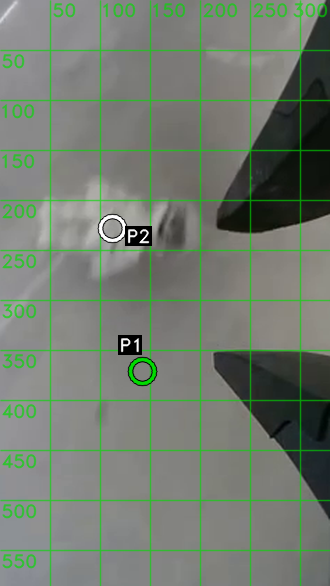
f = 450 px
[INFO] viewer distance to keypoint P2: 10.0cm.
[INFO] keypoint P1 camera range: 11.7cm.
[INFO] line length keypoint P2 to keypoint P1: 3.9cm.
